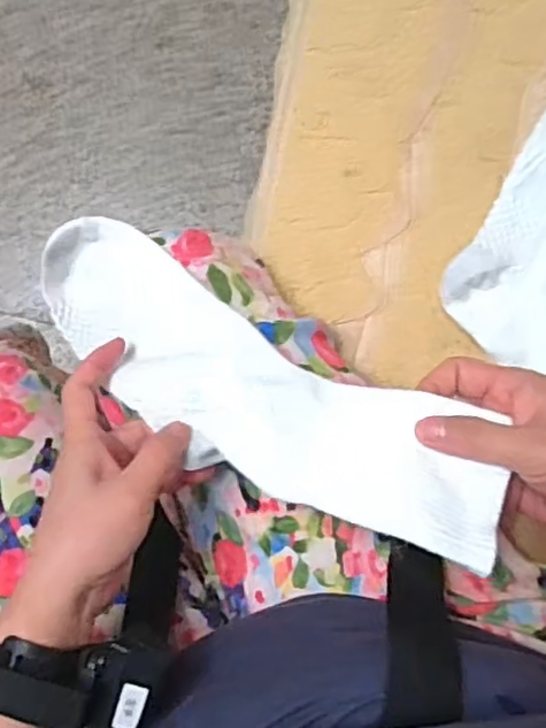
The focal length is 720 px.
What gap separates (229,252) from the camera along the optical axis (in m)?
0.47

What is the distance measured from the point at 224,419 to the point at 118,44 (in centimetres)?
74.6

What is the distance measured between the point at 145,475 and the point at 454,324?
0.827 ft

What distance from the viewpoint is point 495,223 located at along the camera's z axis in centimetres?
51.0

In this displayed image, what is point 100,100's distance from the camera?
0.95 m

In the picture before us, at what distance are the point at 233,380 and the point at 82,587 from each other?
0.14 metres

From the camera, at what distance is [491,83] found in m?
0.52

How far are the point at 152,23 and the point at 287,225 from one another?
0.57 m

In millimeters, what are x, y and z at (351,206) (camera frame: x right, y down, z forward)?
(52, -110, 526)

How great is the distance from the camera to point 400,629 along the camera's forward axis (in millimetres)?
351

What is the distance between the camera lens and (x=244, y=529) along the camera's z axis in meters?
0.44

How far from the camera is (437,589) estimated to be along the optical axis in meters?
0.38

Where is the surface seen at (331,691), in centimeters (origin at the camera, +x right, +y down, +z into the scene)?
(2.6, 15.3, 33.8)

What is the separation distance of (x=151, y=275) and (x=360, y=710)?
26.6 centimetres

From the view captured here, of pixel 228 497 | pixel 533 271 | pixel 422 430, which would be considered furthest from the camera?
pixel 533 271

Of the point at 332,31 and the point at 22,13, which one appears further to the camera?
the point at 22,13

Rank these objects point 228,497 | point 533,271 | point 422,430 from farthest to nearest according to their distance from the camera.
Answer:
1. point 533,271
2. point 228,497
3. point 422,430

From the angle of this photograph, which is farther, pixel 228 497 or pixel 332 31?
pixel 332 31

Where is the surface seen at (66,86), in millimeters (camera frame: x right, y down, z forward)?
(-279, -371, 952)

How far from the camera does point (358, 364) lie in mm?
518

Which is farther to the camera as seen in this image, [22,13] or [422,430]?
[22,13]

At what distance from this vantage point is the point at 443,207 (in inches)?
20.32

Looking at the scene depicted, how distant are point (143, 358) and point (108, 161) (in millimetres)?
597
